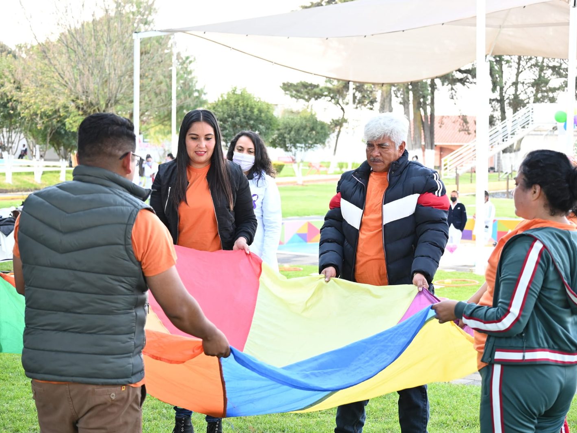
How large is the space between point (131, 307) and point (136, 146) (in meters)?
0.61

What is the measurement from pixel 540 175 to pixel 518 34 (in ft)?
28.5

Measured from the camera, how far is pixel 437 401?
4.90m

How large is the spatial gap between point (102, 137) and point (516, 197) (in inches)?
63.2

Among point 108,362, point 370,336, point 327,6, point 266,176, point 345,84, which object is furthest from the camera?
point 345,84

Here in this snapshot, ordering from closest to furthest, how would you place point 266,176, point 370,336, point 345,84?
1. point 370,336
2. point 266,176
3. point 345,84

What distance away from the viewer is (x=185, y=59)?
40855 millimetres

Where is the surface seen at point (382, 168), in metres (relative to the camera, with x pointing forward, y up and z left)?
(3.74, 0.27, -0.52)

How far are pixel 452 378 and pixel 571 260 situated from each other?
3.71ft

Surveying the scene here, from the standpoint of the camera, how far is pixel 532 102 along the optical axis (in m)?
38.4

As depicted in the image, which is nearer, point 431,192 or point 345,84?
point 431,192

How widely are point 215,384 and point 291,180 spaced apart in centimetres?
3976

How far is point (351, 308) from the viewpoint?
3870 mm

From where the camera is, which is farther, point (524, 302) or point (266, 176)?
point (266, 176)

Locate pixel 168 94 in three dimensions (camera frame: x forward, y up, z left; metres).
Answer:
(36.92, 6.64, 6.57)

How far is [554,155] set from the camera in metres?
2.62

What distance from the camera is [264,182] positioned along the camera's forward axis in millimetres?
5363

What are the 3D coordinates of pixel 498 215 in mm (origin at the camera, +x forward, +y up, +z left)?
(21819, 46, -6753)

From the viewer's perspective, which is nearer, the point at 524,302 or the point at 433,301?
the point at 524,302

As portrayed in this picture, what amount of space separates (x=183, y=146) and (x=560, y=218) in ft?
7.67

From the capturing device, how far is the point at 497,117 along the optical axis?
41.1 metres

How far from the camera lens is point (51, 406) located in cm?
236

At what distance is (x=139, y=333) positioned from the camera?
2403 millimetres
